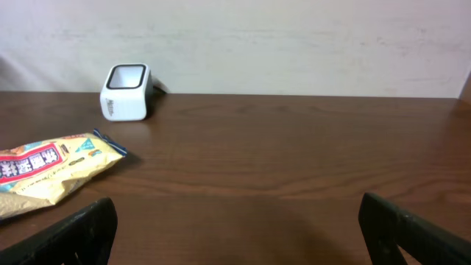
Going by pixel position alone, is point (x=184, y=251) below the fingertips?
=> Yes.
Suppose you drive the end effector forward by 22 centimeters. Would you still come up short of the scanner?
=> yes
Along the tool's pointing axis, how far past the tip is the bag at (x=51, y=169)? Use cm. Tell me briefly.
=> Approx. 18.6 centimeters.
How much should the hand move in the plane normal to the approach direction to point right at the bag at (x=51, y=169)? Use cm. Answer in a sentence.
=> It's 23.8 centimeters left and 10.2 centimeters down.
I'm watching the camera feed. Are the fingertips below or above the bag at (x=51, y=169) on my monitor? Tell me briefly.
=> The fingertips appear below the bag at (x=51, y=169) in the camera image.
